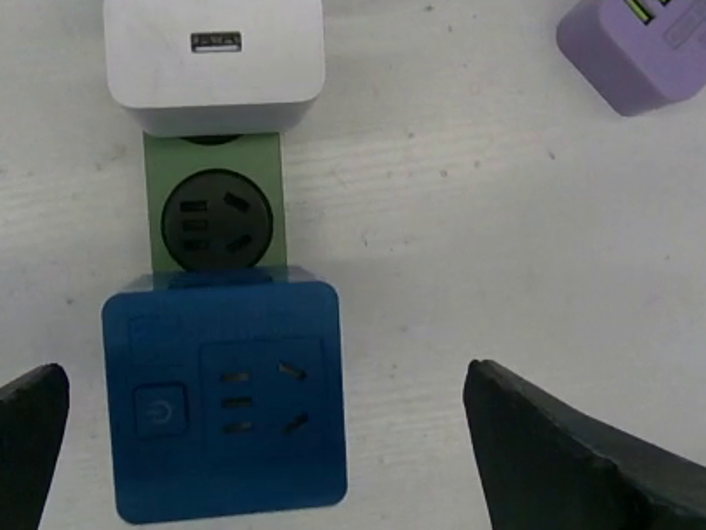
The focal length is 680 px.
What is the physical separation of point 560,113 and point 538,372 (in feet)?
0.337

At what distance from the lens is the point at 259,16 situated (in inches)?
6.56

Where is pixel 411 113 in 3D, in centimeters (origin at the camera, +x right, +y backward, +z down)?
(2.2, -26.1, -5.8)

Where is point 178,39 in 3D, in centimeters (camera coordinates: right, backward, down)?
(-4.3, -16.4, -5.6)

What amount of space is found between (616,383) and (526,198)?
0.277ft

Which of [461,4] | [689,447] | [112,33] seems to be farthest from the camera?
[689,447]

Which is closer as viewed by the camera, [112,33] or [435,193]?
[112,33]

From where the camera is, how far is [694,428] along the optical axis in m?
0.289

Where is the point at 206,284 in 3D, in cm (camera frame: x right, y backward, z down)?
(-3.8, -17.4, 0.5)

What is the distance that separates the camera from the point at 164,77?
164 mm

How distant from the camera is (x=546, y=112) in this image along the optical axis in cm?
27.0

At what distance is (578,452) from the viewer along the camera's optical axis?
3.73 inches

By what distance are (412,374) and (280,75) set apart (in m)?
0.140

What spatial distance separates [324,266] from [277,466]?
0.336ft

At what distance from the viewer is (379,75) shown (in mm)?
258

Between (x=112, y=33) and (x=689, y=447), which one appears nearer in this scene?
(x=112, y=33)

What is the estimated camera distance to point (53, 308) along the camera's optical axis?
0.800 ft

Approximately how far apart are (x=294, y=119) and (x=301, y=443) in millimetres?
91

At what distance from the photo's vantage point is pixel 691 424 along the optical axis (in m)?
0.289

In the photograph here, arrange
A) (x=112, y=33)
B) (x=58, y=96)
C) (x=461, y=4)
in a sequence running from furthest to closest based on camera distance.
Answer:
(x=461, y=4)
(x=58, y=96)
(x=112, y=33)

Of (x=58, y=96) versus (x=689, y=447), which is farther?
(x=689, y=447)

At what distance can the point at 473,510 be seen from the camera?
276 mm
